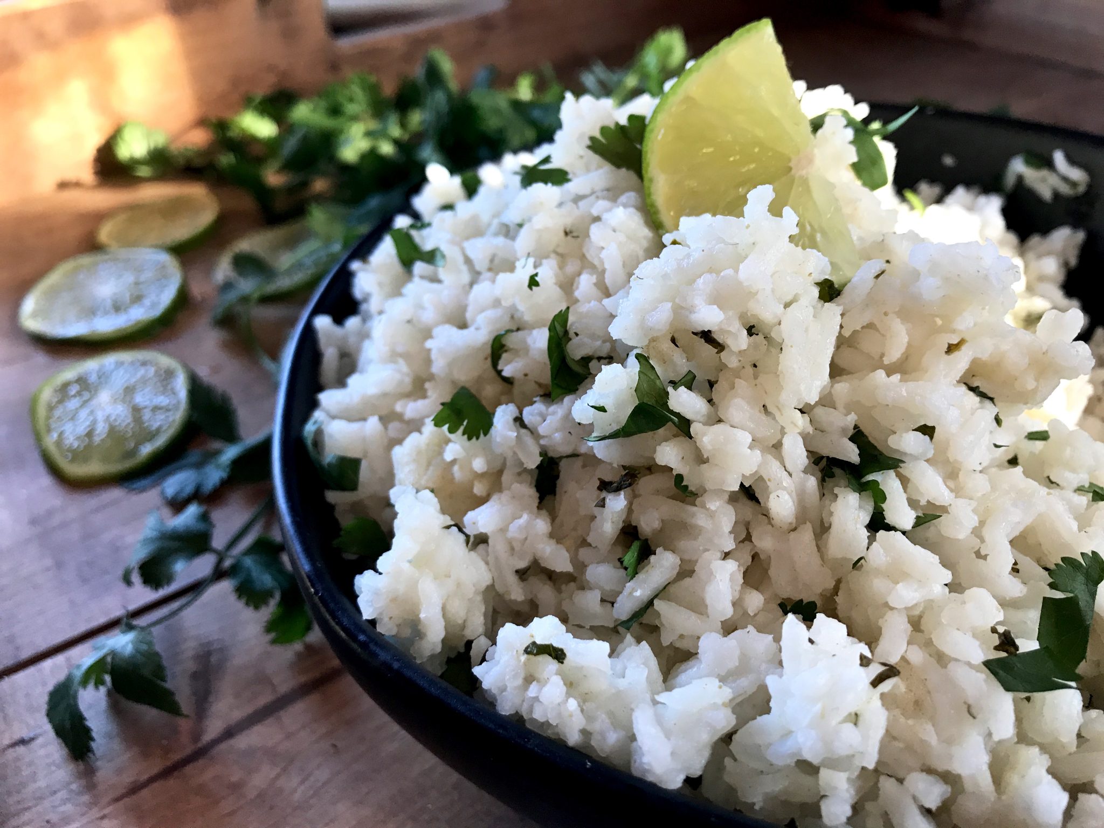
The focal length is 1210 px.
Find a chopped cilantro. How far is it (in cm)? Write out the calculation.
Location: (647, 407)
Edge pixels: (632, 436), (660, 380)
Size in the image = √((660 - 632)² + (436 - 380)²) = 63 px
True size ≈ 1.0 cm
Distance = focal length · true size / size in the image = 1210 · 1.0 / 63 = 19.2 cm
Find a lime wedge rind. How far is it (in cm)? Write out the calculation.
Location: (104, 297)
Edge pixels: (18, 315), (183, 280)
Size in the image = √((183 - 18)² + (315 - 280)²) = 169 px
True size ≈ 4.9 cm
Distance = focal length · true size / size in the image = 1210 · 4.9 / 169 = 35.1 cm
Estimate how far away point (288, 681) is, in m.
0.25
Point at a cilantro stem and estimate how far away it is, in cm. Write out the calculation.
Location: (216, 565)
Edge pixels: (151, 628), (271, 496)
Size in the image = √((271 - 151)² + (628 - 496)²) = 178 px
True size ≈ 4.0 cm
Distance = focal length · true size / size in the image = 1210 · 4.0 / 178 = 27.2 cm
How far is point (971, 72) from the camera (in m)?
0.42
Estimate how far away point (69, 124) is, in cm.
38.5
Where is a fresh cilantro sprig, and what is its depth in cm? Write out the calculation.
Location: (867, 145)
Edge pixels: (842, 109), (889, 181)
Size in the image = √((889 - 842)² + (181 - 109)²) = 86 px
True size ≈ 1.7 cm
Distance = focal length · true size / size in the image = 1210 · 1.7 / 86 = 23.9 cm
